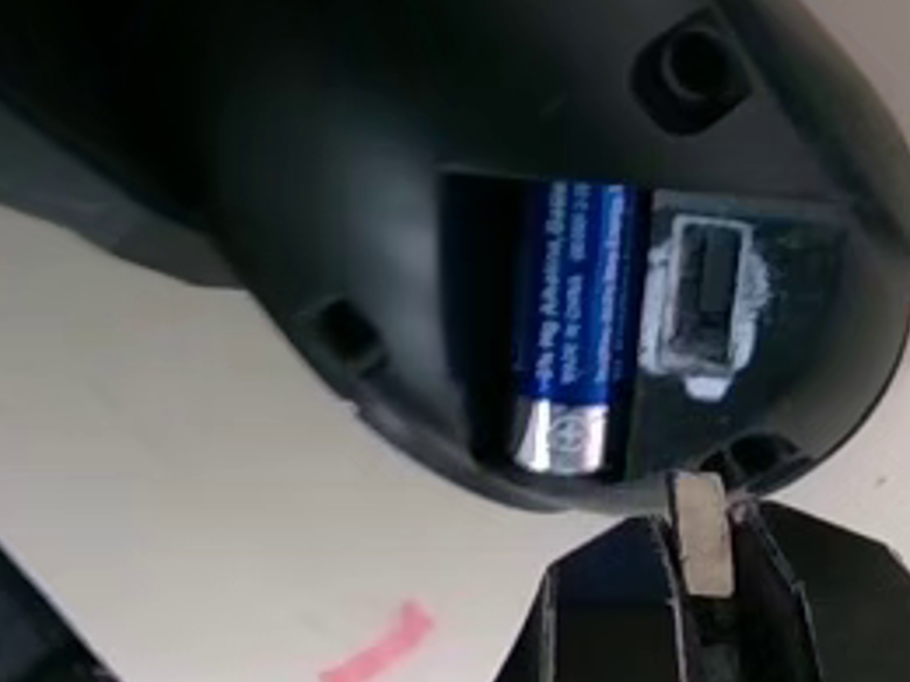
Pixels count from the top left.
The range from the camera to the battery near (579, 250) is 5 inches.
